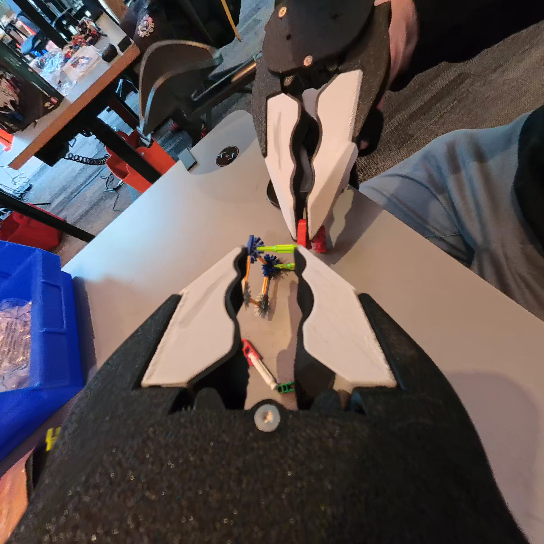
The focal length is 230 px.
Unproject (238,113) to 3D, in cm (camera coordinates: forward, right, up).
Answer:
(33.2, -4.8, 23.0)

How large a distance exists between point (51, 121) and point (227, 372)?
1444 millimetres

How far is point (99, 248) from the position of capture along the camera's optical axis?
0.349 meters

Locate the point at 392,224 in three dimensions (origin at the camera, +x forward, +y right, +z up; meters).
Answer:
(0.187, 0.098, 0.039)

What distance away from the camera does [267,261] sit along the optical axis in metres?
0.200

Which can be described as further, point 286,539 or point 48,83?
point 48,83

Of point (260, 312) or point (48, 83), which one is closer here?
point (260, 312)

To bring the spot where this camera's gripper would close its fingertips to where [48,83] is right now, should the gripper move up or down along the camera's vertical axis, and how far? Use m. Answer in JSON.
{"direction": "up", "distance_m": 0.786}

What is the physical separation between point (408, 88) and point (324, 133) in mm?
1448

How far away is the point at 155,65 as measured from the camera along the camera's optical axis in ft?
0.896

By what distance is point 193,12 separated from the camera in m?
1.112

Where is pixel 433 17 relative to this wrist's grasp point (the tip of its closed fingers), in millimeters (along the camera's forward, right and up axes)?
(32, 130, 188)

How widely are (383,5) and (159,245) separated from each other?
0.289m

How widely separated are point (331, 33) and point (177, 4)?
5.171 ft

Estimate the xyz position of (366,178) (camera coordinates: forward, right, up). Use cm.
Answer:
(104.7, 43.4, 43.1)

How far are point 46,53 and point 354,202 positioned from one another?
87.84 inches

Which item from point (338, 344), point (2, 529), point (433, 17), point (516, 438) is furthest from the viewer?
point (2, 529)

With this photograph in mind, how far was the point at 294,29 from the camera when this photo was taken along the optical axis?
14.7 cm

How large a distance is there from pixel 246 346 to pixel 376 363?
13.9cm

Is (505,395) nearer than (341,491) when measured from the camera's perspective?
No

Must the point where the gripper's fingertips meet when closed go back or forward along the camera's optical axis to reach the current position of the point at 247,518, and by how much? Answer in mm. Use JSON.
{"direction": "back", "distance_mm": 113}

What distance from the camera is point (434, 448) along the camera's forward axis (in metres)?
0.050

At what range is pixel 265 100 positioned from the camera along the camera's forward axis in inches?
6.47

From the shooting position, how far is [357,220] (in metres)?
0.199

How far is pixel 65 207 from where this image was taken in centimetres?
223.2

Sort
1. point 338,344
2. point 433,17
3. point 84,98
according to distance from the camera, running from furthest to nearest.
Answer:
point 84,98 → point 433,17 → point 338,344

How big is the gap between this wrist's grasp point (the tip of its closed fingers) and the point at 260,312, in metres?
0.073
